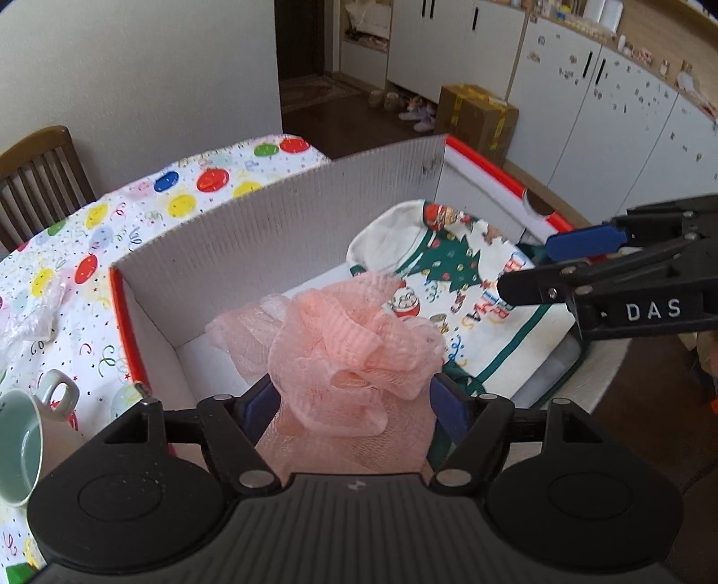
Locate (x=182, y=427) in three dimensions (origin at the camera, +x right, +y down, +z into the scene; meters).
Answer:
(-0.051, 0.038, 0.085)

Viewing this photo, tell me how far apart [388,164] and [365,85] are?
8.661 ft

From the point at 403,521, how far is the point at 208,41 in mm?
1196

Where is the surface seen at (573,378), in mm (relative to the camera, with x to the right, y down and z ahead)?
(149, 54, 191)

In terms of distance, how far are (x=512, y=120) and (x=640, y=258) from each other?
1.803 meters

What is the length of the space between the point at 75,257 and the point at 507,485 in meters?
0.458

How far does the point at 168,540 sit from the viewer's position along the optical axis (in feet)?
0.124

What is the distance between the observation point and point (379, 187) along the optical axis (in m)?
0.264

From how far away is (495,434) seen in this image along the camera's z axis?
0.251 ft

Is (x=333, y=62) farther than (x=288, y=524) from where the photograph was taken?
Yes

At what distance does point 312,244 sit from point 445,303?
11.6cm

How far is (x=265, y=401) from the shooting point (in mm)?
115

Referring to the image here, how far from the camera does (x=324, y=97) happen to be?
2.250 meters

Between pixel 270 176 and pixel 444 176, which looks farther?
pixel 270 176

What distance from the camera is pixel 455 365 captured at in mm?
228

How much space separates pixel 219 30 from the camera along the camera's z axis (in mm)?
738

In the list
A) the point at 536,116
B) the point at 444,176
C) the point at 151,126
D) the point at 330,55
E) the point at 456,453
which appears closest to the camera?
the point at 456,453

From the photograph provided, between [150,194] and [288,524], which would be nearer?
[288,524]

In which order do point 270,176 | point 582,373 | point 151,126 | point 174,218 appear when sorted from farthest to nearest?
point 151,126
point 270,176
point 174,218
point 582,373

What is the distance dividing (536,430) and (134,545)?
0.101 meters

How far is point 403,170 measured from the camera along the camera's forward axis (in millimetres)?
266

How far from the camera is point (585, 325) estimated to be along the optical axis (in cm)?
9.8

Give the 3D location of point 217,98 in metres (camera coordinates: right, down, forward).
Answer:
(-0.472, -0.683, 0.925)
